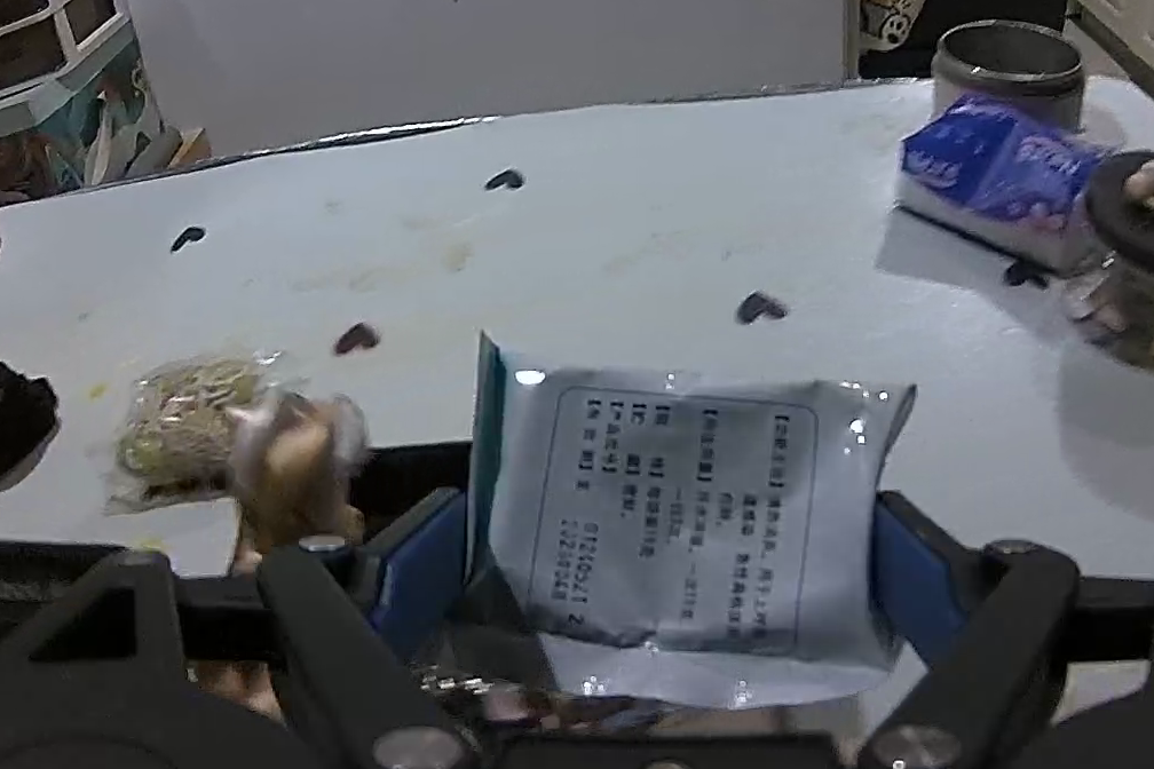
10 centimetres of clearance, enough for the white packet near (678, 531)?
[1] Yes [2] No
1
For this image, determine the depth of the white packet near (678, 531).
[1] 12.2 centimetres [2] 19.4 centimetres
1
